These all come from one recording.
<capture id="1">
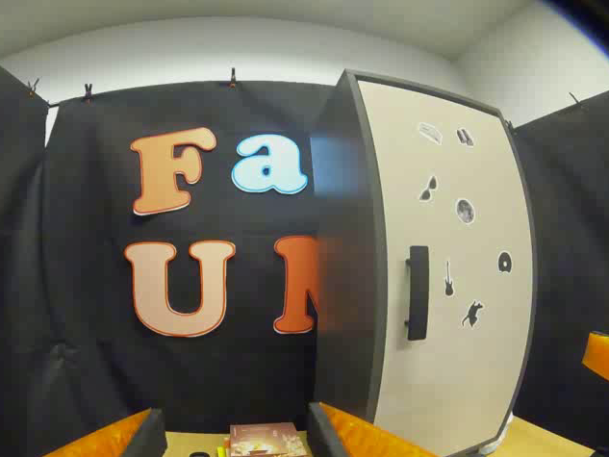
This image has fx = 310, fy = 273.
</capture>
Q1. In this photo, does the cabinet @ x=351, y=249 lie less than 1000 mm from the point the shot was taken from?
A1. Yes

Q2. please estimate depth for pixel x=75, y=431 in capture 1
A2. I'd say 558 mm.

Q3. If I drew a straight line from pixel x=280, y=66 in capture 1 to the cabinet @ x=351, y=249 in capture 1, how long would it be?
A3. About 1088 mm apart.

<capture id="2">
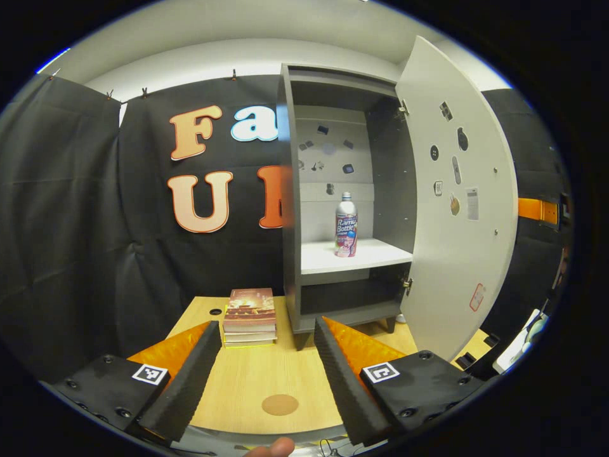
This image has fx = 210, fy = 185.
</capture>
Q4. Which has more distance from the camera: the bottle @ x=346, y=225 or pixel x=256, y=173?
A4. Pixel x=256, y=173 is further away.

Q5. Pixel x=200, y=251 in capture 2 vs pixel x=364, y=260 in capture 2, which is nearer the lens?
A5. The closer one is pixel x=364, y=260 in capture 2.

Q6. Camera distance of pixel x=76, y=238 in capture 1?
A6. Roughly 782 mm.

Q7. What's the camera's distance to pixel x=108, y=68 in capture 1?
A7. Maybe 970 mm.

